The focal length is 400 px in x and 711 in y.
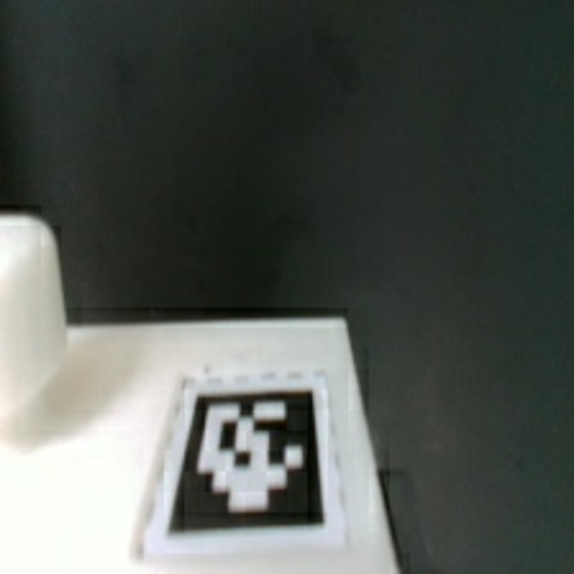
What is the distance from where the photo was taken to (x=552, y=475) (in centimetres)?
15.3

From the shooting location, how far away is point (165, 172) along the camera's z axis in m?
0.128

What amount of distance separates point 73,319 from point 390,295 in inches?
4.22

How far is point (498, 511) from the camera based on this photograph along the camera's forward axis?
0.508 ft

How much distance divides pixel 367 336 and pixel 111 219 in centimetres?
8.8

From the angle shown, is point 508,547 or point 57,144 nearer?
point 57,144

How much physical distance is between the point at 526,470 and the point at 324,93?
4.32 inches

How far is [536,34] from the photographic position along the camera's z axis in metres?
0.123

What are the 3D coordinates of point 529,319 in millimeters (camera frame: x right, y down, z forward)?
(82, 7, 141)

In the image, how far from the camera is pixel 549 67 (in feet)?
0.410

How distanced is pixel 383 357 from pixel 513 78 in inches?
2.53

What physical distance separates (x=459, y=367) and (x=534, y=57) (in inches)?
2.39

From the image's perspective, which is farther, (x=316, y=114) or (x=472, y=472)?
(x=472, y=472)

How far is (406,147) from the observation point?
12.8 cm

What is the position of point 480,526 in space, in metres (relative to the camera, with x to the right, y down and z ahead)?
(0.073, 0.053, 0.156)

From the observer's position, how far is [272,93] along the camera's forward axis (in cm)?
12.4

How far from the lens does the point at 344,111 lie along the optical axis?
12.6 cm

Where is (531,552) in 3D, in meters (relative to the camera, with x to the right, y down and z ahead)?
(0.094, 0.060, 0.159)

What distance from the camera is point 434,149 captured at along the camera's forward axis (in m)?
0.129

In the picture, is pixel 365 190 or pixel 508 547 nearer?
pixel 365 190

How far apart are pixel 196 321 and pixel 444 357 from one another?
3.42 inches
